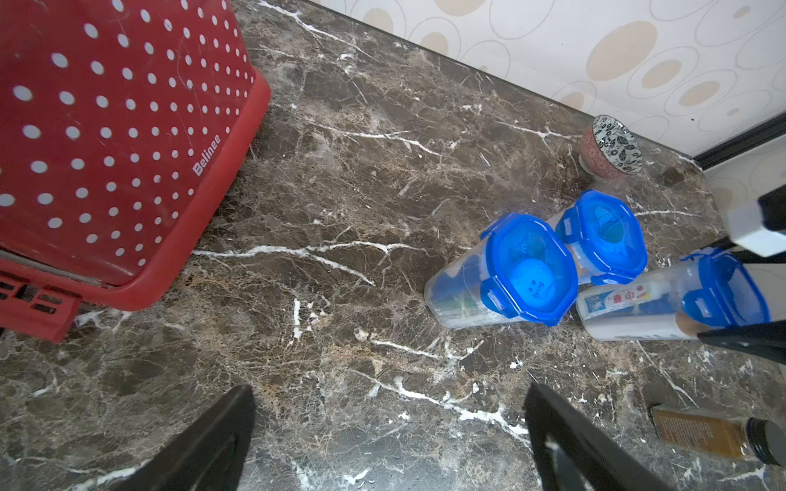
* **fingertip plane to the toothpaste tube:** 21.6 cm.
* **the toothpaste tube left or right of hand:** Right.
